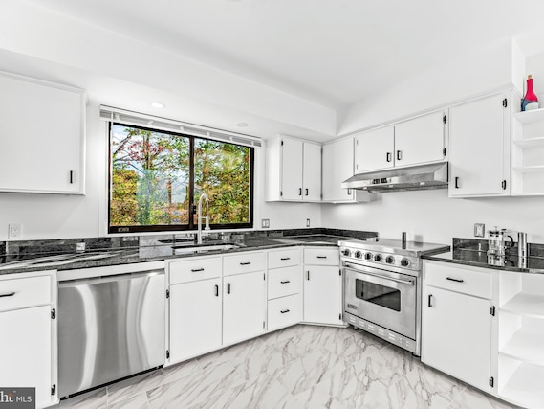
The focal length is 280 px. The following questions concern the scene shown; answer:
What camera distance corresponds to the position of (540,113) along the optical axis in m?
2.10

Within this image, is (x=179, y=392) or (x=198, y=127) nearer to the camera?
(x=179, y=392)

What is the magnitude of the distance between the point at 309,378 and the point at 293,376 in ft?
0.42

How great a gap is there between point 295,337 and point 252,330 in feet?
1.54

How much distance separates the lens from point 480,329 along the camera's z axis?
2021mm

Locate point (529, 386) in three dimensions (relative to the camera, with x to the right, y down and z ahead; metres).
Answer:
(1.81, 1.28, 1.96)

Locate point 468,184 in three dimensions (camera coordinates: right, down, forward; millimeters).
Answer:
(1692, -173, 2400)

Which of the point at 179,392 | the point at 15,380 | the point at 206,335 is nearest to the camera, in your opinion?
the point at 15,380

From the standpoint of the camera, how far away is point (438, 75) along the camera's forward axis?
2531mm

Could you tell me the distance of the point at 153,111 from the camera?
2.72 metres

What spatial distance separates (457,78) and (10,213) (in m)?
3.84

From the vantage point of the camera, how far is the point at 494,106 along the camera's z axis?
2254 millimetres

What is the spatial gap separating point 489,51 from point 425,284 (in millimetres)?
1935

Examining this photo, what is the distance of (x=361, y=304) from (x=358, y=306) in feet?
0.22

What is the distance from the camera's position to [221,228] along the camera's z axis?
11.2ft

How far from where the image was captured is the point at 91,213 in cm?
257

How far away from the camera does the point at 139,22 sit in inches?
76.8

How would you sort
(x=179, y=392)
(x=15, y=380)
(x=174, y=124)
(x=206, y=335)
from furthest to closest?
(x=174, y=124) > (x=206, y=335) > (x=179, y=392) > (x=15, y=380)

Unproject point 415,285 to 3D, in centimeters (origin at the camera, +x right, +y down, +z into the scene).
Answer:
(124, 71, 243)

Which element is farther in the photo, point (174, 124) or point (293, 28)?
point (174, 124)

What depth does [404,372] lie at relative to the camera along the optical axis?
7.53ft

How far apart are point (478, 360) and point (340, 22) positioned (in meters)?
2.60

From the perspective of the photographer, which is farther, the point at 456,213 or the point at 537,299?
the point at 456,213
